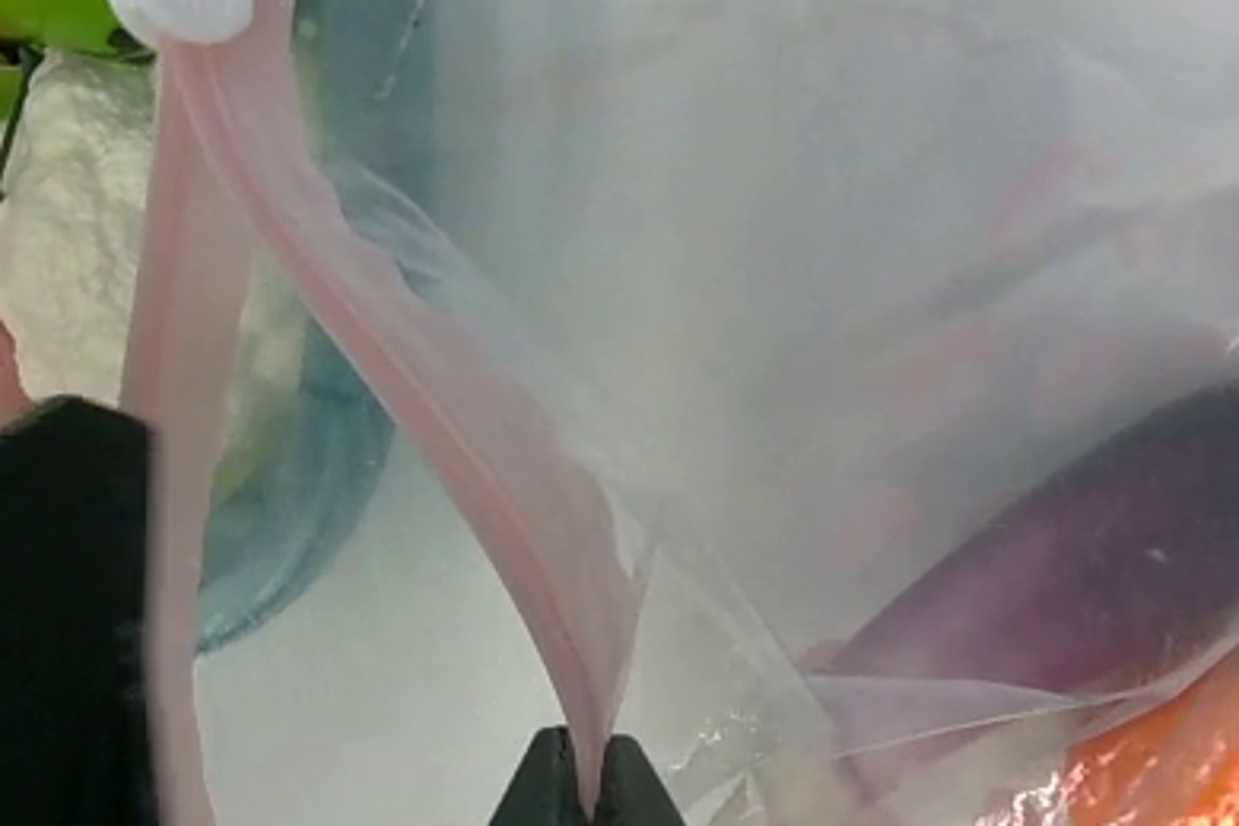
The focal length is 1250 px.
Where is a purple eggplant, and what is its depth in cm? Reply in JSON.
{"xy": [1123, 563], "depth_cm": 30.2}
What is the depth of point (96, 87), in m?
0.294
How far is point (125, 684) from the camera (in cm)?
13.2
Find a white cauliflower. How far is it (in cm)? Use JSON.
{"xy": [58, 246], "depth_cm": 29.1}
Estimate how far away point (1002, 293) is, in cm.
30.9
